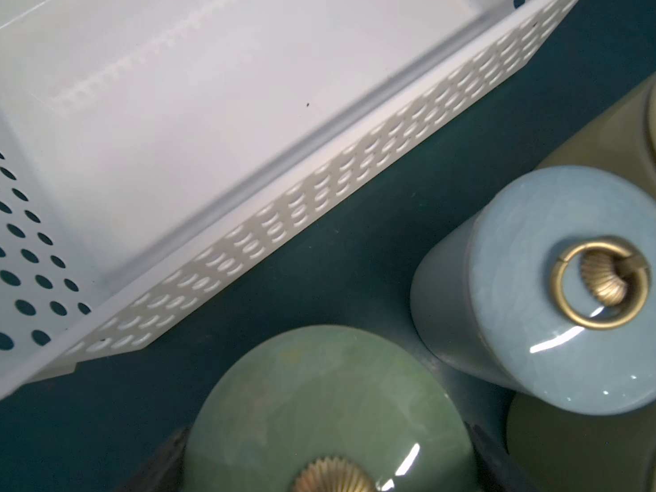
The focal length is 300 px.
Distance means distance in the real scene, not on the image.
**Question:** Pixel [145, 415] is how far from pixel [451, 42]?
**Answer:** 294 millimeters.

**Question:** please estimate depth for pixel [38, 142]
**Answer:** 197 millimeters.

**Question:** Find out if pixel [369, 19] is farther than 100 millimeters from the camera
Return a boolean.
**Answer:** True

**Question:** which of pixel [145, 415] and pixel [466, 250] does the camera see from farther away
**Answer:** Pixel [145, 415].

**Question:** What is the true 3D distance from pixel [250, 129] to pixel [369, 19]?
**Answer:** 113 millimeters.

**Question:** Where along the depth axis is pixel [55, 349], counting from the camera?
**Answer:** 97 millimeters.

